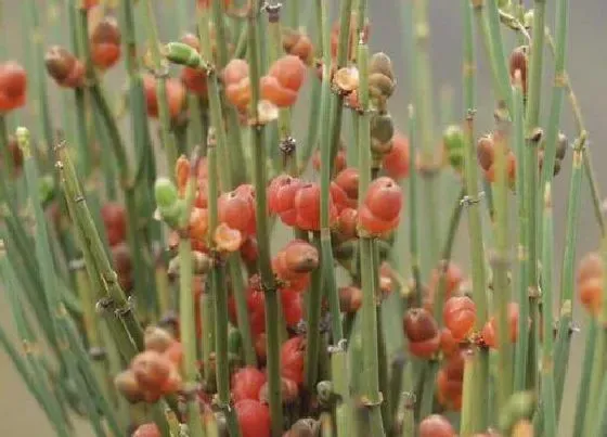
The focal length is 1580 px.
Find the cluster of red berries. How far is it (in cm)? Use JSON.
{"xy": [269, 84], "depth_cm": 22.8}
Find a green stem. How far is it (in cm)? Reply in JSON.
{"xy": [569, 268], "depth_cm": 22.2}
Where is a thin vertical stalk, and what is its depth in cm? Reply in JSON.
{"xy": [367, 257], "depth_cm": 21.5}
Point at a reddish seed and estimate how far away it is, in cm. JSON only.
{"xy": [105, 42], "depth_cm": 26.8}
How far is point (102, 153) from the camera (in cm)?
28.3
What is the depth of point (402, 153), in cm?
27.5
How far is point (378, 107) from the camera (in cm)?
22.5
